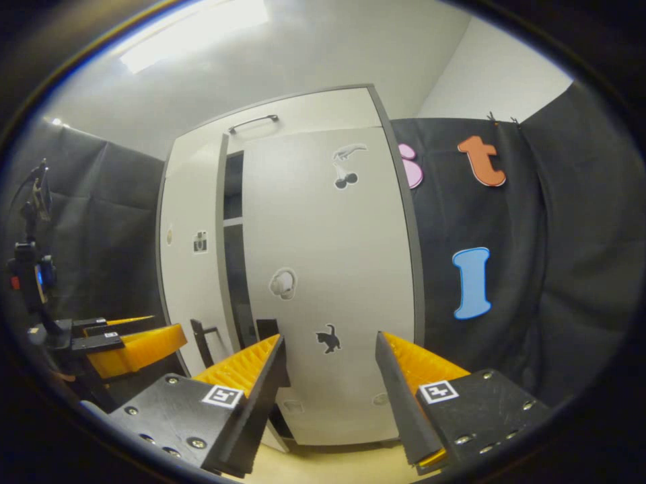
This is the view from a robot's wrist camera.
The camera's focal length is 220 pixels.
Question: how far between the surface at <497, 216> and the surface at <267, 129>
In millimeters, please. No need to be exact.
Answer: Approx. 813 mm

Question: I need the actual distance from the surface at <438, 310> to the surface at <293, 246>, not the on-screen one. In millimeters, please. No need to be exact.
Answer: Approx. 634 mm

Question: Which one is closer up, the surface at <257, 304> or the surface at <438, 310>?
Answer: The surface at <257, 304>

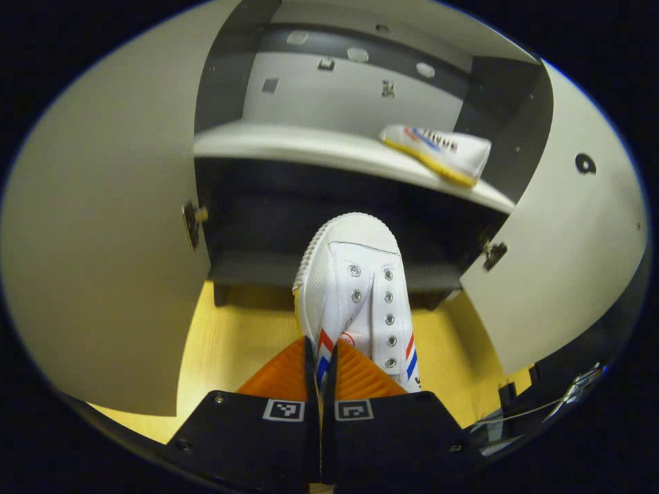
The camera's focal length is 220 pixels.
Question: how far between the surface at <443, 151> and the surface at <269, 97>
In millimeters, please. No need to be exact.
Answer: Approx. 329 mm

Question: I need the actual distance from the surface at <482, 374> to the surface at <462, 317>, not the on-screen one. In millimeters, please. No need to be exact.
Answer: Approx. 186 mm

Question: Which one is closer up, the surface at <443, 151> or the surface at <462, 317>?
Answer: The surface at <443, 151>

